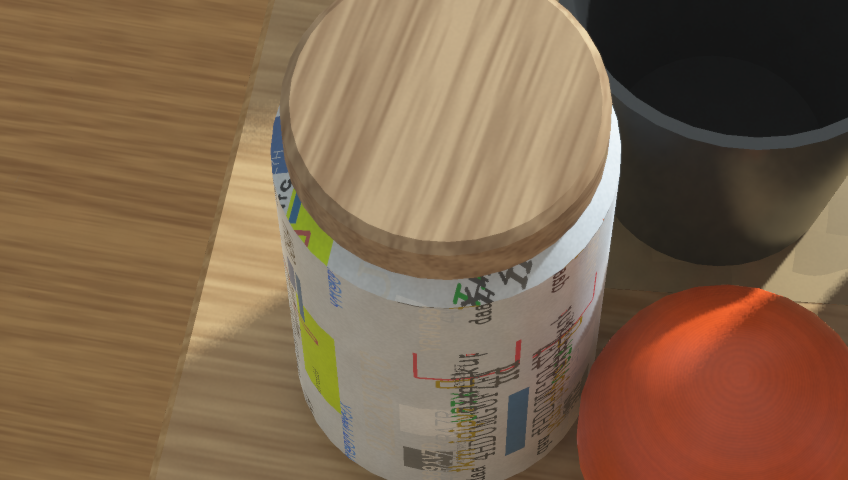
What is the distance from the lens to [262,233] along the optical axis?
0.636m

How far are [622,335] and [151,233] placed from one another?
1.013 metres

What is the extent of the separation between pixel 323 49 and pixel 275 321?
0.431ft

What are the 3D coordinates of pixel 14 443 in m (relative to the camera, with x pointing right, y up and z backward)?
(-0.239, -0.119, -1.502)

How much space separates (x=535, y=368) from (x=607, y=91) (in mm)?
72

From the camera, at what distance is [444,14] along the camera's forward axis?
51.2 centimetres

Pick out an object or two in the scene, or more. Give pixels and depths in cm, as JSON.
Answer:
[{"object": "jar", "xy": [445, 228], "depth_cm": 49.2}]

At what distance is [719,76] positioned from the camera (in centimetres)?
65.0

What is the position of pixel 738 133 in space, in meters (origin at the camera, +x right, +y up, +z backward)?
(0.079, 0.027, -0.643)

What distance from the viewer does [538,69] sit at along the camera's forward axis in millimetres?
507

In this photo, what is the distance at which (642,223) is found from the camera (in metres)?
0.621

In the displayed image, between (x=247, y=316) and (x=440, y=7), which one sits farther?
(x=247, y=316)

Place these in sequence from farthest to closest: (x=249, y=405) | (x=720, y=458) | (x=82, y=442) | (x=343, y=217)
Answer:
(x=82, y=442)
(x=249, y=405)
(x=720, y=458)
(x=343, y=217)

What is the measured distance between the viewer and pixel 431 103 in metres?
0.504

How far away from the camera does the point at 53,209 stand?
1.568m

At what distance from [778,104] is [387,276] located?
0.575ft

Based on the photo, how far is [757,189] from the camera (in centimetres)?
57.5

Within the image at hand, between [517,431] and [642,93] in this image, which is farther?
[642,93]
